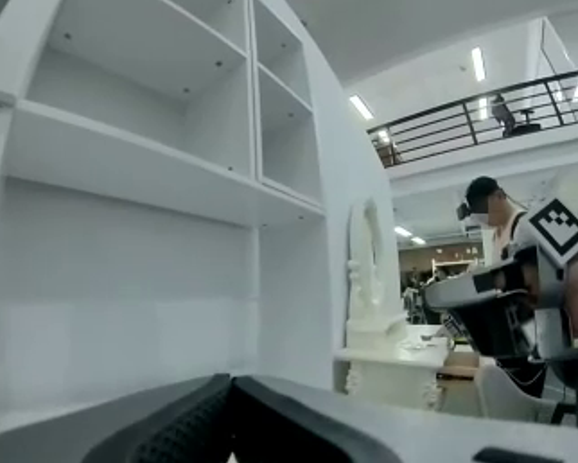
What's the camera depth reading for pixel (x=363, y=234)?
1.55 m
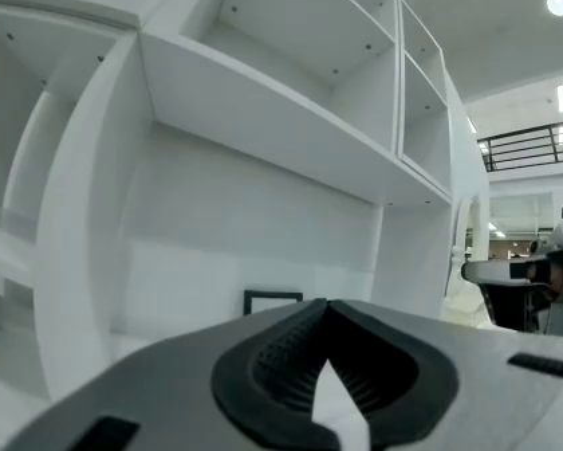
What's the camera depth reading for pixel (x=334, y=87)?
0.50 m
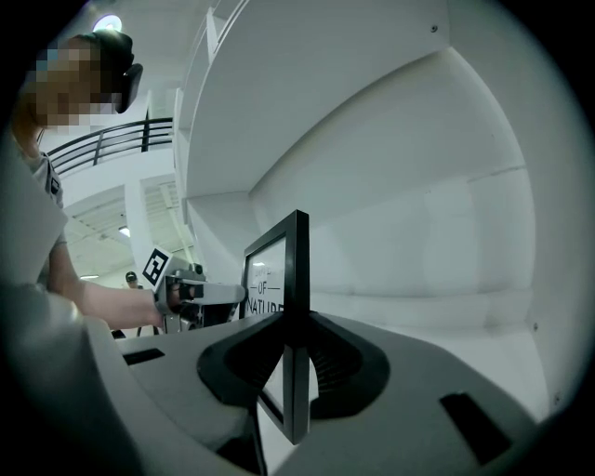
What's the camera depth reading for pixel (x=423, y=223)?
0.33 m
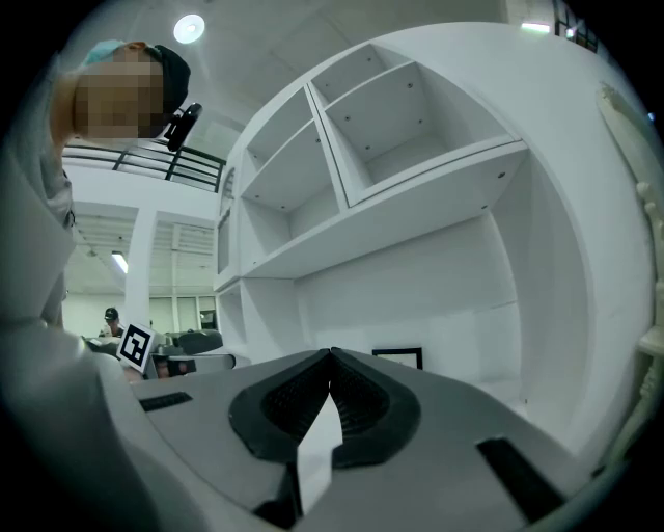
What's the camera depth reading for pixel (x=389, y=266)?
0.45 m
